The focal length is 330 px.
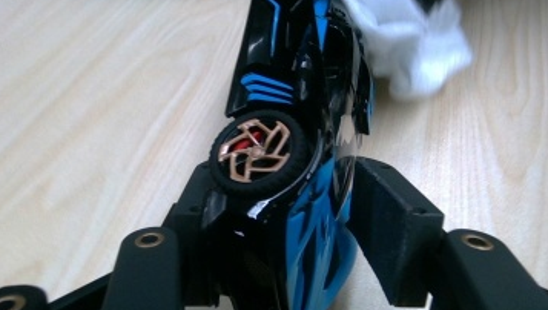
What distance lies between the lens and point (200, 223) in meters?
0.072

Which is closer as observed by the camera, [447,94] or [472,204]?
[472,204]

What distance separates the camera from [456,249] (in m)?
0.065

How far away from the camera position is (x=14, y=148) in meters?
0.155

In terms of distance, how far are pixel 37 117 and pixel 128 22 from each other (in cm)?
8.3

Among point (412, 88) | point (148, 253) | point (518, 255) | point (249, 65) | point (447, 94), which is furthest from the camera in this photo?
point (447, 94)

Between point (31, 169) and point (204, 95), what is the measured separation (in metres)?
0.087

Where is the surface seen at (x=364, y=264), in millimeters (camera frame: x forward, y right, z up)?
(118, 32, -39)

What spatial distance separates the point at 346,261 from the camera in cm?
9.2

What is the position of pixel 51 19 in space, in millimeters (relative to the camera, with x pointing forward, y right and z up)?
(213, -146, 89)

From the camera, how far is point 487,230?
0.128 m

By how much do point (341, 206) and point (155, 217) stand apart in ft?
0.265

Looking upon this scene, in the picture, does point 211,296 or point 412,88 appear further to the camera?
point 412,88

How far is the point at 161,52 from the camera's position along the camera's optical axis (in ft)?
0.627

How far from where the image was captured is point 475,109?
0.530 ft

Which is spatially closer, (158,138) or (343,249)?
(343,249)

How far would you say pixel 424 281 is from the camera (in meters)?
0.074

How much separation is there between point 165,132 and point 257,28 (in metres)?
0.086

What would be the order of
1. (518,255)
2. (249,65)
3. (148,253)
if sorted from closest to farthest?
(148,253)
(249,65)
(518,255)

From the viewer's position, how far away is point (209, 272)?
7.5 cm

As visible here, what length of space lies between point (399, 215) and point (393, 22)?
81 millimetres

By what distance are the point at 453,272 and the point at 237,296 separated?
0.149 feet

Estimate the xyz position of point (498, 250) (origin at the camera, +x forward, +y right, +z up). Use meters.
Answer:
(0.065, 0.043, -0.019)
